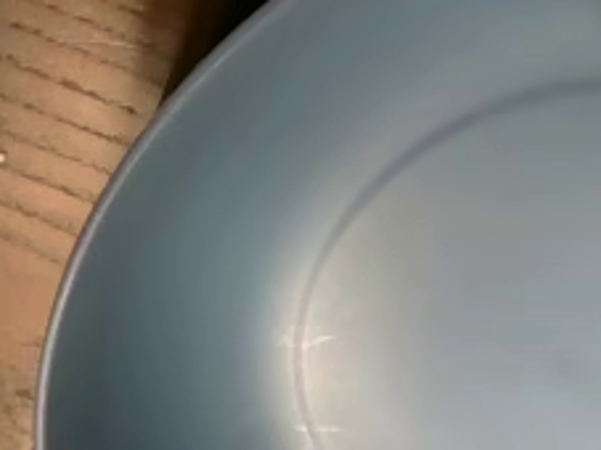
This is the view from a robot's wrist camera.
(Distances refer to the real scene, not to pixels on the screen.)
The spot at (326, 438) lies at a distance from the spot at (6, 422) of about 7.4 centimeters.
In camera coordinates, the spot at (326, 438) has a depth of 19.0 centimeters.
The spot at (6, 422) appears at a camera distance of 19.3 centimeters.
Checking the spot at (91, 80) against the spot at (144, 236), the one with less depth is the spot at (144, 236).
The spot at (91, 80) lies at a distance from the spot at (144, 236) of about 4.5 centimeters.
